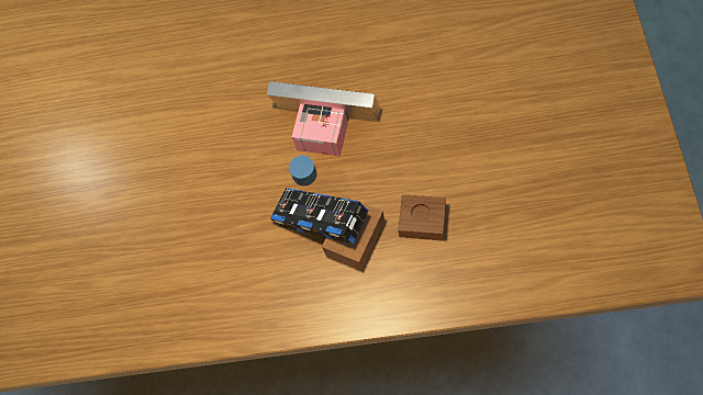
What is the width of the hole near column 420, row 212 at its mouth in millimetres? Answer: 28
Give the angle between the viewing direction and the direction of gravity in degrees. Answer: 23
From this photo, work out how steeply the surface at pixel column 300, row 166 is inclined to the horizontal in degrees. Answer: 0
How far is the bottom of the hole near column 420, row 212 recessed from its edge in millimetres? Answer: 6
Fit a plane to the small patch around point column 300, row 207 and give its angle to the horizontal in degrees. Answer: 27
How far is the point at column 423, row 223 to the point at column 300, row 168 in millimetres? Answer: 204
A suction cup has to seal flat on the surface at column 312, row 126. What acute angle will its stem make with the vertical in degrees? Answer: 0
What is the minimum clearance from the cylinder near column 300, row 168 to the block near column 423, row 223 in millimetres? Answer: 139
